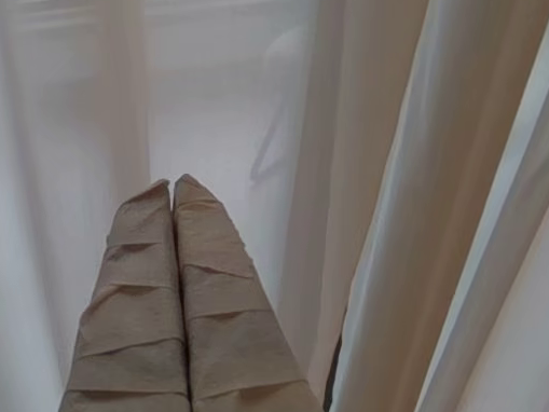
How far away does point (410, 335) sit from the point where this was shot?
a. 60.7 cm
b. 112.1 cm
a. 60.7 cm
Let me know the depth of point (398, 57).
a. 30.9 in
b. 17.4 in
b. 17.4 in
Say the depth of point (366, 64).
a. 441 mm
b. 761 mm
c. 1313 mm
a. 441 mm
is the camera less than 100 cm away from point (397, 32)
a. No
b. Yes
b. Yes
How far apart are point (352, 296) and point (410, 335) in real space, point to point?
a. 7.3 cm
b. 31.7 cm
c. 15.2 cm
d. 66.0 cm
a. 7.3 cm
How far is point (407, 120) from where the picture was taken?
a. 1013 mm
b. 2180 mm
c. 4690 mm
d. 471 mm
d. 471 mm
